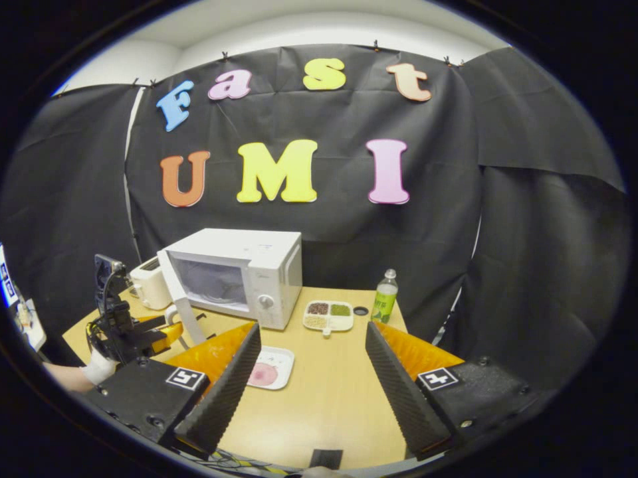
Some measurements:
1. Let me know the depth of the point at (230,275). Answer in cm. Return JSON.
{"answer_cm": 75.6}
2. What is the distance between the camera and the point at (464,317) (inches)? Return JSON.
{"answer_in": 31.6}
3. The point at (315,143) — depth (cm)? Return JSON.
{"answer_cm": 79.7}
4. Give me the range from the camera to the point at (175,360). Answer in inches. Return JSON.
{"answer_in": 2.9}
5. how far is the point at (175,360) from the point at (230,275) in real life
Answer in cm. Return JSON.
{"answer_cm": 73.7}
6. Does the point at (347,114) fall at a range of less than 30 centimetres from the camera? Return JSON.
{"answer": false}
